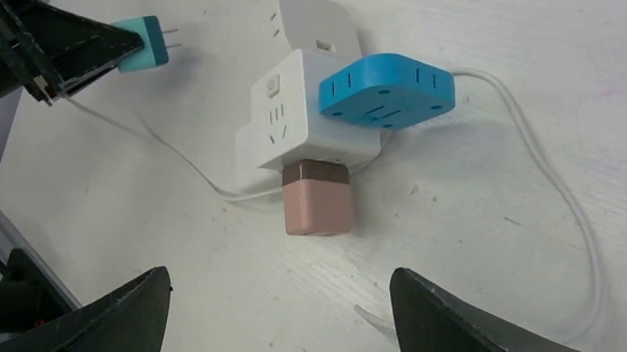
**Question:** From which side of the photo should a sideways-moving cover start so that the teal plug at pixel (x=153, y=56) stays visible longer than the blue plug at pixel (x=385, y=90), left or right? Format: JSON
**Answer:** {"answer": "right"}

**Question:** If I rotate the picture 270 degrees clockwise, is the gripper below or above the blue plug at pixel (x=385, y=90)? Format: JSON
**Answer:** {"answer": "below"}

